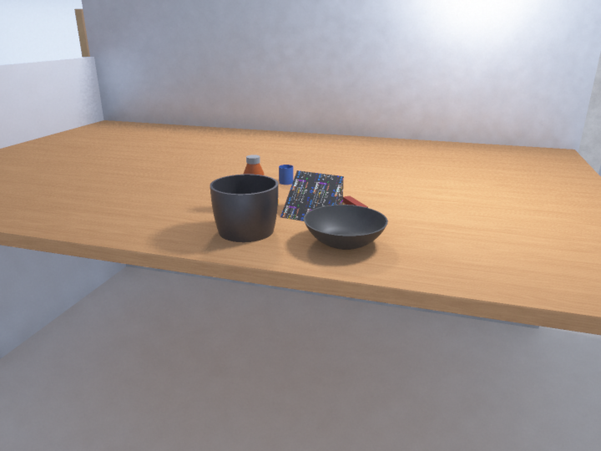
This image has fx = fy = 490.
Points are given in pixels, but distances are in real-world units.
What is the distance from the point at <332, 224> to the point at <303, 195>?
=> 120 millimeters.
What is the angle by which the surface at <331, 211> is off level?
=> 62 deg.
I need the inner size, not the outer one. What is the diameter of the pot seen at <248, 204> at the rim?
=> 125 millimeters.
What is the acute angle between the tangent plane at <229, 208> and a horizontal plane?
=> 87 deg.
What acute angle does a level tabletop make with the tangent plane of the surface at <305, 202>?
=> 43 deg.
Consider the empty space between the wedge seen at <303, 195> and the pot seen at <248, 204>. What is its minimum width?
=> 43 millimeters.
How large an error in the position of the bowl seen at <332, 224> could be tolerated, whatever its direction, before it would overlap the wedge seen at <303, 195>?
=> 30 millimeters.
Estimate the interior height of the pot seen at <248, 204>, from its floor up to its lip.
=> 96 millimeters.
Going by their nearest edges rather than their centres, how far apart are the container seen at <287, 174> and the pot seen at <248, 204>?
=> 252 millimeters.
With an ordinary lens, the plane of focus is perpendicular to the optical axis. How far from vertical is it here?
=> 23 deg.
